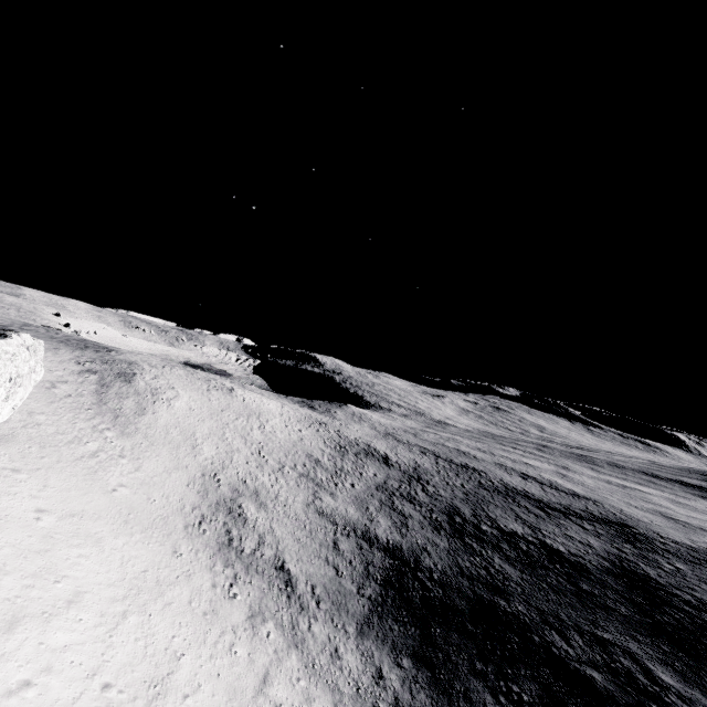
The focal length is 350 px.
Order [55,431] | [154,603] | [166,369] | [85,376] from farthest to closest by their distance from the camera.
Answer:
[166,369] > [85,376] > [55,431] > [154,603]

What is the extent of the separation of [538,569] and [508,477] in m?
37.4

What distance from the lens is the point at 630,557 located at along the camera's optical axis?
49.8 m

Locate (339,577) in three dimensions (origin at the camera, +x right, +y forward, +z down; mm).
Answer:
(-1456, 37281, 23592)

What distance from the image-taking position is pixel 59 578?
21.7 m

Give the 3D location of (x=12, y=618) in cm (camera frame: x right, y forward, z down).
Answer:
(-1680, 1742, 1304)

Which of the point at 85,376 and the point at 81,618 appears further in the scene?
the point at 85,376

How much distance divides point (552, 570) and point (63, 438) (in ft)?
191

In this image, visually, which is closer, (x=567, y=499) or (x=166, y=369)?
(x=166, y=369)

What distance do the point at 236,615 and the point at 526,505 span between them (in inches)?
2165

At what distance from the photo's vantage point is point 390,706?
25047mm

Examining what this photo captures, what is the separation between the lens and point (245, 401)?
236ft

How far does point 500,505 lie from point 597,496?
33.6m

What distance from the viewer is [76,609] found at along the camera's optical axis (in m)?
20.5

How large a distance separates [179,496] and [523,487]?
66436 mm

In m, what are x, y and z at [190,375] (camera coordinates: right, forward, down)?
(-32.64, 70.81, 4.32)

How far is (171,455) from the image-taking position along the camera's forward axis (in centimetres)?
4397

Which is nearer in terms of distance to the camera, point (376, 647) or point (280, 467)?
point (376, 647)

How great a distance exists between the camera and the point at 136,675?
18.8 m

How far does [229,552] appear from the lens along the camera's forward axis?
3472 centimetres

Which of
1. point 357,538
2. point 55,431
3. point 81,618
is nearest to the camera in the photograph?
point 81,618

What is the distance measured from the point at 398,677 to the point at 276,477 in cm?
2869

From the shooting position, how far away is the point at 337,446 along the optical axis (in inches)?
2862
